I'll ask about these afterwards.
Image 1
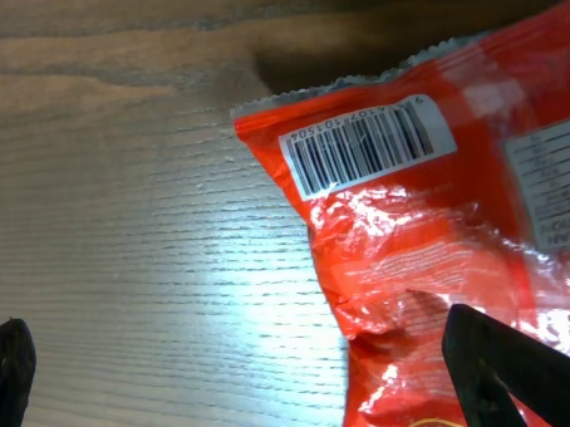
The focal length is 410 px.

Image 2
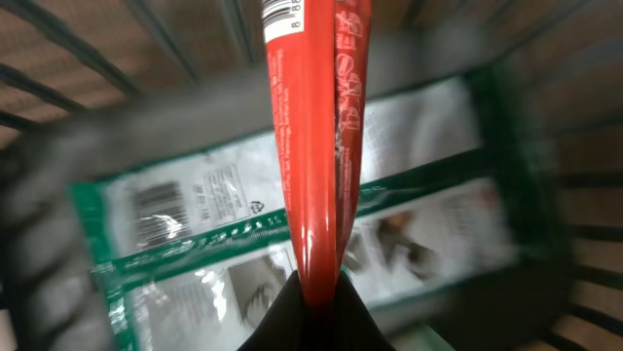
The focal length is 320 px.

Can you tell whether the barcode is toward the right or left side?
left

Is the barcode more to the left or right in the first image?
right

